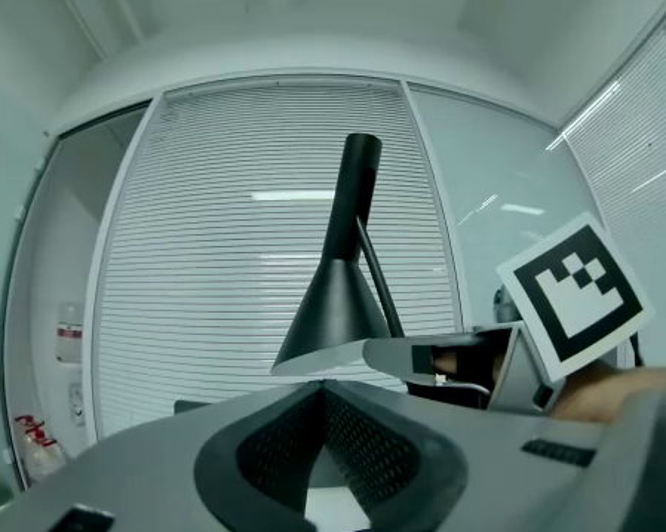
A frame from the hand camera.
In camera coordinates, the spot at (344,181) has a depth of 238 millimetres.
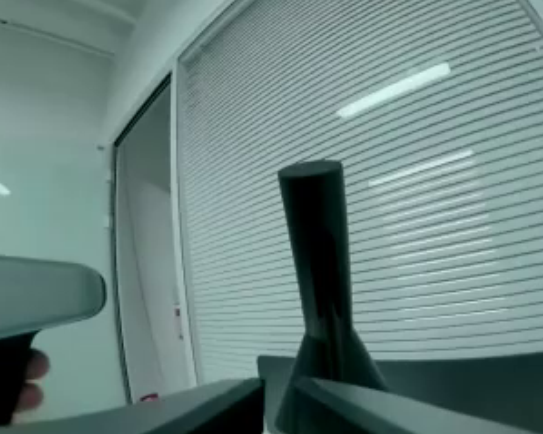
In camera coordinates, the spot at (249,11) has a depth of 971 millimetres.
